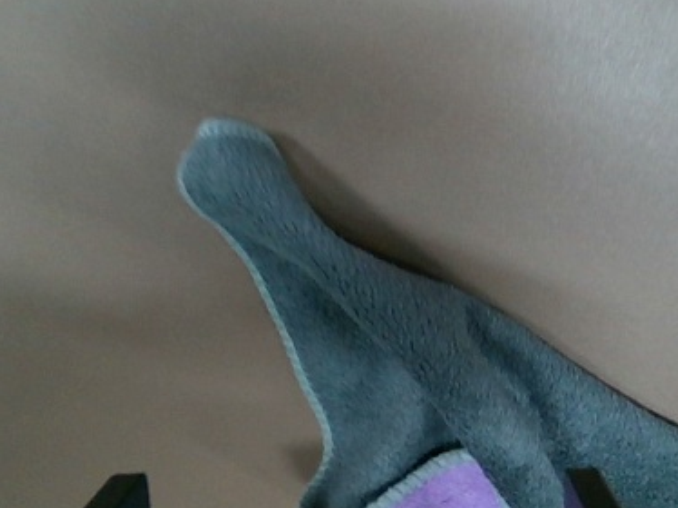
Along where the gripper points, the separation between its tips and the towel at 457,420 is 55mm.
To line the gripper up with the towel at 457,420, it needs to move 27mm right.
